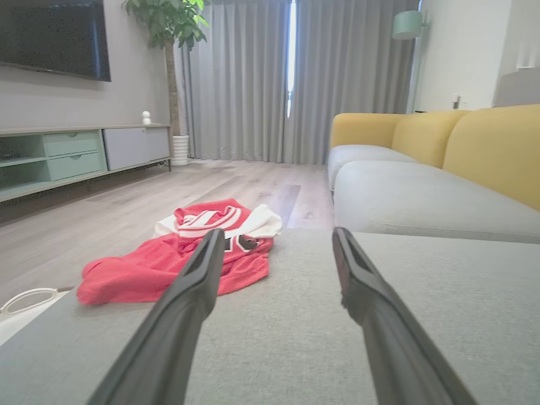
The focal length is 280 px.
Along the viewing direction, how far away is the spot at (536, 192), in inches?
33.4 inches
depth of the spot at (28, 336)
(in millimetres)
275 millimetres
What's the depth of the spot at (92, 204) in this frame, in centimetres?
188.2 centimetres
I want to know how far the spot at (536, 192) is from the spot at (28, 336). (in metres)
1.274 metres
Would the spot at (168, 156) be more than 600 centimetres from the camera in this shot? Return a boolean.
False
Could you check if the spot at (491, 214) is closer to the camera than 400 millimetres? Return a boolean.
False
